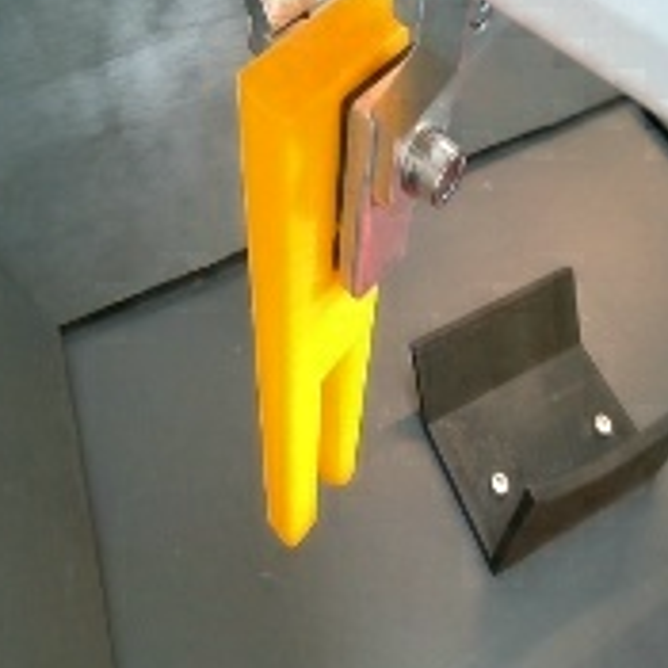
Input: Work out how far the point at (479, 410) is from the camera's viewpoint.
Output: Its depth is about 38.4 centimeters.
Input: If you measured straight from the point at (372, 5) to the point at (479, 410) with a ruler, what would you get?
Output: Estimated: 28.3 centimeters.
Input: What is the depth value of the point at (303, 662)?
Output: The camera is 31.7 centimeters from the point at (303, 662).
